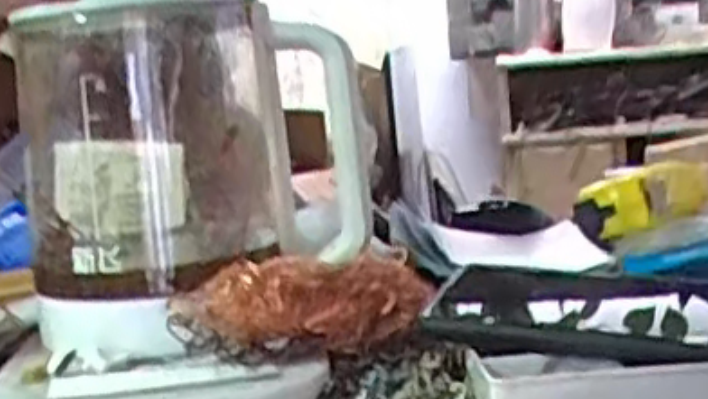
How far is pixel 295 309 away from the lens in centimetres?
51.5

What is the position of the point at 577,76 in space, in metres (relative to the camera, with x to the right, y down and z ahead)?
(0.478, -0.263, 2.323)

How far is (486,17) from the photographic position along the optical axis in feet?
7.42

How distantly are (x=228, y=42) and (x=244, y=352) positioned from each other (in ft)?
0.53

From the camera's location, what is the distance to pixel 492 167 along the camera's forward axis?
259.9 centimetres

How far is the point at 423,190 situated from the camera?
6.951 feet

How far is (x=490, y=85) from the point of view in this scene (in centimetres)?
235.1

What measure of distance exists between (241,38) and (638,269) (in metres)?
0.26

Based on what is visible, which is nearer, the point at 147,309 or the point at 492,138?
the point at 147,309

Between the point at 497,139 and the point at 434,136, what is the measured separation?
209mm

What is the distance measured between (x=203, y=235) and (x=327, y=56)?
4.55 inches

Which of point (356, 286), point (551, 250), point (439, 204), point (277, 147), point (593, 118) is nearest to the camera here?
point (356, 286)

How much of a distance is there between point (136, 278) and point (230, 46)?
0.429 ft

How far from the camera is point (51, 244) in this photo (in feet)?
1.91

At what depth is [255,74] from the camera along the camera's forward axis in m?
0.57

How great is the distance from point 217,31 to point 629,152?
2035 mm

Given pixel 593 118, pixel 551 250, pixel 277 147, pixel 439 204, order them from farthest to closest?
pixel 593 118
pixel 439 204
pixel 551 250
pixel 277 147

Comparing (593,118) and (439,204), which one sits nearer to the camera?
(439,204)

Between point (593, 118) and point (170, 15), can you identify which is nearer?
point (170, 15)

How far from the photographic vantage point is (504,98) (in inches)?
93.38

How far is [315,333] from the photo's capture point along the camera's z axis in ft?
1.73

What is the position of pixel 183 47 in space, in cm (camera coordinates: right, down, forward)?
(-8.8, -7.8, 55.5)

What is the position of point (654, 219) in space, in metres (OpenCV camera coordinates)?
(0.172, 0.011, 0.618)
